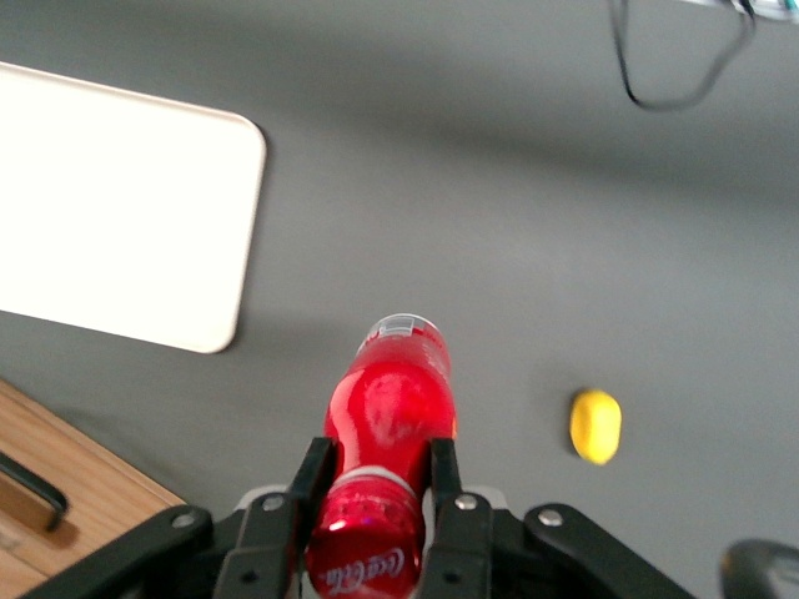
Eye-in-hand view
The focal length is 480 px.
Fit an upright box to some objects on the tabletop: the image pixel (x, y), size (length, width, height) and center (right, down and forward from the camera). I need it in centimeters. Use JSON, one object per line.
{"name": "yellow object", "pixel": [596, 417], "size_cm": [7.6, 4.6, 4.3], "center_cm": [22.3, 14.3, 55.0]}

